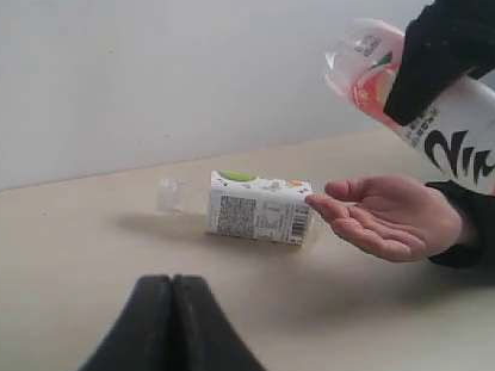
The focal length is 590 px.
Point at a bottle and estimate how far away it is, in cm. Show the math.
Position in the image: (484, 141)
Edge pixels: (419, 150), (467, 78)
Size in the image = √((467 − 419)² + (150 − 78)²) = 87 px
Actual size ≈ 5.4 cm
Distance from the camera = focal length × actual size ÷ size in the image = 590 × 5.4 ÷ 87 = 36.6 cm
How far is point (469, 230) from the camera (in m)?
0.532
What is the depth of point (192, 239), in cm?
63.9
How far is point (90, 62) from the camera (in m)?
0.705
